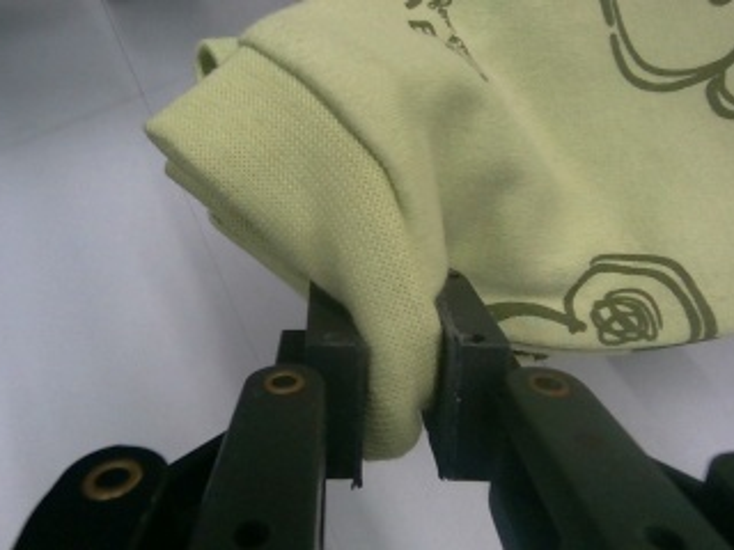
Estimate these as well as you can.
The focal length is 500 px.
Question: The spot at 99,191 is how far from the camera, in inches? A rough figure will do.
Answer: The spot at 99,191 sits about 8 inches away.

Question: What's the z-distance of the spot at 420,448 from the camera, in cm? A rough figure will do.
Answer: I'd estimate 17 centimeters.

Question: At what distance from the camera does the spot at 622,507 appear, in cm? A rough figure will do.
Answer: Estimated at 5 centimeters.

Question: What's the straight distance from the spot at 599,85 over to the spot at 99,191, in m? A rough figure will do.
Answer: Around 0.20 meters.

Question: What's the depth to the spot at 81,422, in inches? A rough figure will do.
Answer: Looks like 7 inches.

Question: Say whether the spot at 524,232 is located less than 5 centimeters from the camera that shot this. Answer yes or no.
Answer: No

